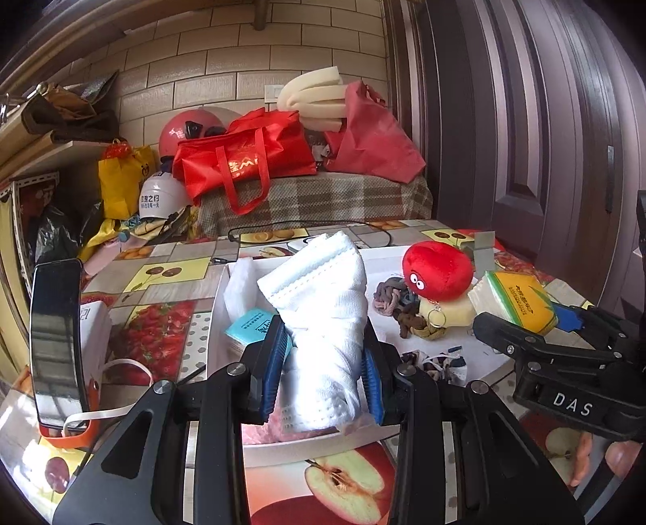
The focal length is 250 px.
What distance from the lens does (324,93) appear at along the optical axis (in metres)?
0.65

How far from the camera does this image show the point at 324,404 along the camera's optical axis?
0.08 metres

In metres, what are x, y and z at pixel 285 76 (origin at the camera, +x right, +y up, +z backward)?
(-0.142, 0.785, -0.818)

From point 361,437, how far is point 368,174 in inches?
27.83

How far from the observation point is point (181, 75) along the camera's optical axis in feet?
2.27

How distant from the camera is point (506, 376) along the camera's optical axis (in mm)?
175

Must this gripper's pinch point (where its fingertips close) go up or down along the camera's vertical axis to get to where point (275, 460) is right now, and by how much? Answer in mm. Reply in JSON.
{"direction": "down", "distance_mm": 93}

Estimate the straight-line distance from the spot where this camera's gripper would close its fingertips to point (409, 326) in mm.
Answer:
147

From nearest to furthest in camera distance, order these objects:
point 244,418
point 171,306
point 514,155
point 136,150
point 244,418 < point 171,306 < point 514,155 < point 136,150

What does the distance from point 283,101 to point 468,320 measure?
787 millimetres

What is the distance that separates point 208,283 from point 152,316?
4.29 inches

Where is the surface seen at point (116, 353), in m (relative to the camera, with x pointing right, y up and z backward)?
(-0.235, -0.103, -0.203)

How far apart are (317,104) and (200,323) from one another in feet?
2.38

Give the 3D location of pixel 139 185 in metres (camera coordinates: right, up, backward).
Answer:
(-0.615, 0.270, -0.659)

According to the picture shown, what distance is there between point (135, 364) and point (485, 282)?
0.31 m

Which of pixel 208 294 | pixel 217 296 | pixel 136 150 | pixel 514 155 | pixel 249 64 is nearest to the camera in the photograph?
pixel 217 296

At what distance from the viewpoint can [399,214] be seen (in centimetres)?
73.4

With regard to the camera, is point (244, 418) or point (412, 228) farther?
point (412, 228)

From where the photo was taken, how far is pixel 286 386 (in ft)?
0.30

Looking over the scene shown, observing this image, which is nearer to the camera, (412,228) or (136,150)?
(412,228)

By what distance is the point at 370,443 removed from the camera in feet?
0.46

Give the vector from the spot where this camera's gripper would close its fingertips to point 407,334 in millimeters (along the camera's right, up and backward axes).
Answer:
(91, -39, -111)

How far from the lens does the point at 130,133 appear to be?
2.365 feet

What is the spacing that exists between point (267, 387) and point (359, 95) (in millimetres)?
772

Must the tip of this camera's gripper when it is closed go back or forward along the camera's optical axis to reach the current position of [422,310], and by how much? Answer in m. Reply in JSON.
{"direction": "forward", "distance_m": 0.100}

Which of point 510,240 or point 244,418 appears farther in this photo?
point 510,240

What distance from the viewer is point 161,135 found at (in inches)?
25.21
